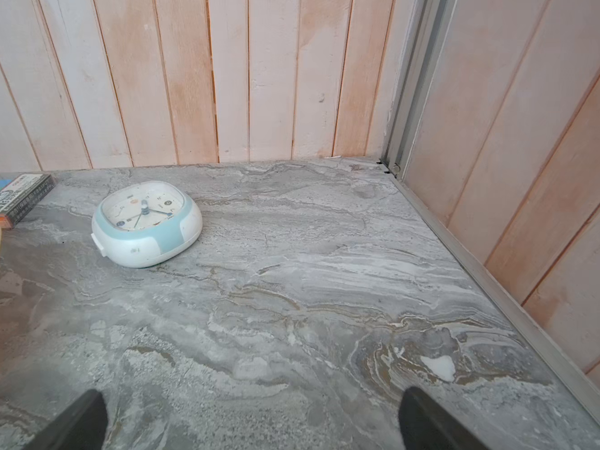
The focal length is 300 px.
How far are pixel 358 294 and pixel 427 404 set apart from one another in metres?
0.181

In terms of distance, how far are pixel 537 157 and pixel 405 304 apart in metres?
0.191

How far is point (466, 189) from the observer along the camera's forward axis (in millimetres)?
410

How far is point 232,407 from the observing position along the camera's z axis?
0.607ft

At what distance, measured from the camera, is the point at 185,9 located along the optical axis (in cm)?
36.9

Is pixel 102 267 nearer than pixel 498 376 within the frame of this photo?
No

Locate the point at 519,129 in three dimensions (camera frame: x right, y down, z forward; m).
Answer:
(0.212, -0.088, 0.343)

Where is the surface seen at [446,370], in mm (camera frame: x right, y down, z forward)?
(97, 93, 224)

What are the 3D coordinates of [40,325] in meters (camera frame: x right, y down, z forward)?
(-0.203, 0.074, 0.207)

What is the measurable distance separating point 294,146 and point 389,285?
0.287 metres

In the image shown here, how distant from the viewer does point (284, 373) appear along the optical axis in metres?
0.207

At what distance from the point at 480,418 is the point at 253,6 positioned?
0.447 m

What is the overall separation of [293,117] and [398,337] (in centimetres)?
33.9

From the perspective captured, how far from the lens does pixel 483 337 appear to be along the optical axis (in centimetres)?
24.9

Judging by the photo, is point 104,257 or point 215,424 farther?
point 104,257

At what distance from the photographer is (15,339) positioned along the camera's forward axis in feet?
0.640

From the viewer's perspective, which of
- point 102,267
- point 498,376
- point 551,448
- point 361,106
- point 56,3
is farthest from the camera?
point 361,106

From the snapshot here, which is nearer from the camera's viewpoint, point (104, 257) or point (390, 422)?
point (390, 422)

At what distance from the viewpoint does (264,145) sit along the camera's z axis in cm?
48.3

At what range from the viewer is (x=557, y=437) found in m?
0.201

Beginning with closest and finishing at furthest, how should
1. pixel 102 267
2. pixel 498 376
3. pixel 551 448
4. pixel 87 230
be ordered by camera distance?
1. pixel 551 448
2. pixel 498 376
3. pixel 102 267
4. pixel 87 230

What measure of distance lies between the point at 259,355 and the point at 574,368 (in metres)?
0.269

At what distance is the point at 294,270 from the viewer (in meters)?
0.283
